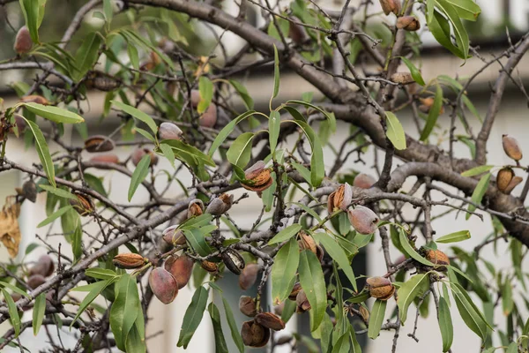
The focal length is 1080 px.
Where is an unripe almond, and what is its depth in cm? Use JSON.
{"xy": [163, 285], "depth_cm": 110.6}
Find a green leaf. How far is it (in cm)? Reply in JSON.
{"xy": [313, 286], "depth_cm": 104.3}
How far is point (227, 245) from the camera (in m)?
1.110
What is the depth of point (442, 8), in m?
1.205
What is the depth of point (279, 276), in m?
1.036
